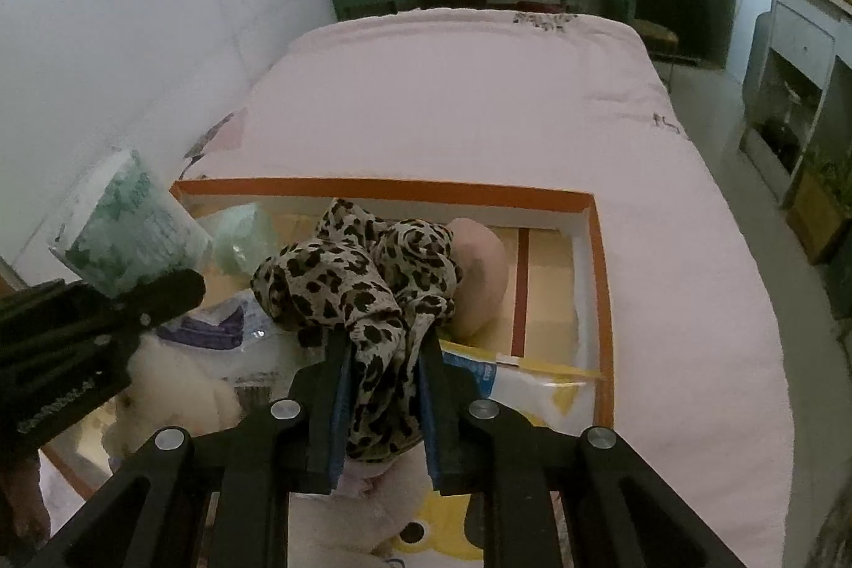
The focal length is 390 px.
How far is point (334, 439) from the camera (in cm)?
7.1
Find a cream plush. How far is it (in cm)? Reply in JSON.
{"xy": [176, 389], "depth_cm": 12.0}
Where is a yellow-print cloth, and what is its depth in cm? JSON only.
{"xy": [443, 544], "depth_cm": 10.2}
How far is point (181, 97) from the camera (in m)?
0.406
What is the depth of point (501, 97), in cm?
33.6
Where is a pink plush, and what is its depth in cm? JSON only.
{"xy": [480, 271], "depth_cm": 16.5}
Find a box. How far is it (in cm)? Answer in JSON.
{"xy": [598, 246], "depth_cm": 17.0}
